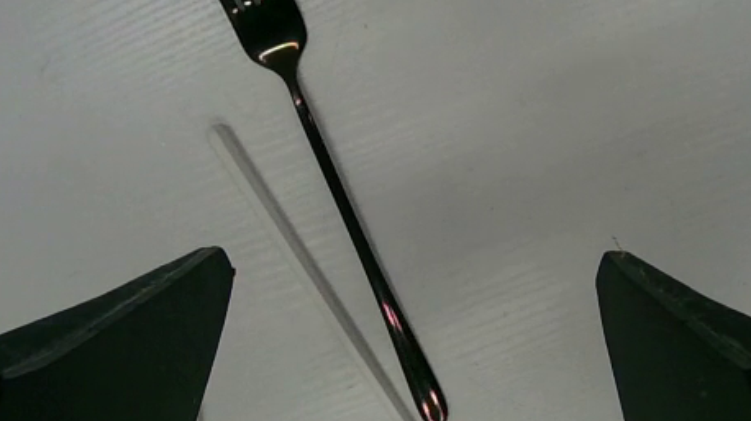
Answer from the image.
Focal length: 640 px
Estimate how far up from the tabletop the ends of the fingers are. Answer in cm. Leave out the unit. 9.0
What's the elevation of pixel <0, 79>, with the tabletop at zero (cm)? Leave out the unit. 0.0
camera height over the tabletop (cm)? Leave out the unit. 23.0
